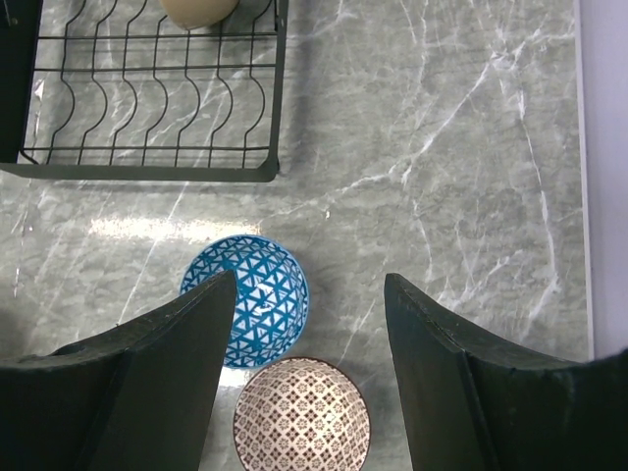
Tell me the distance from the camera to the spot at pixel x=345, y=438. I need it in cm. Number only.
33.3
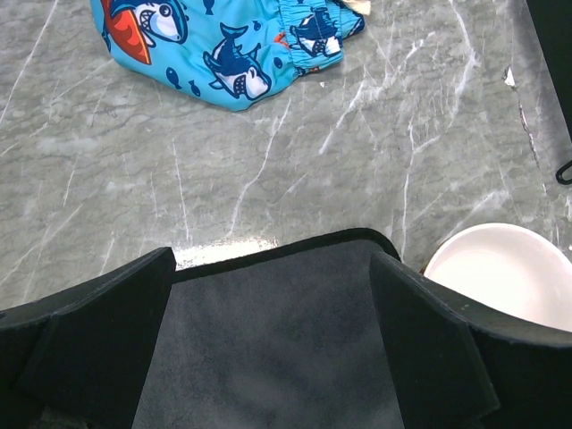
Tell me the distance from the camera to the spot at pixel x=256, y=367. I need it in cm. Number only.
26.3
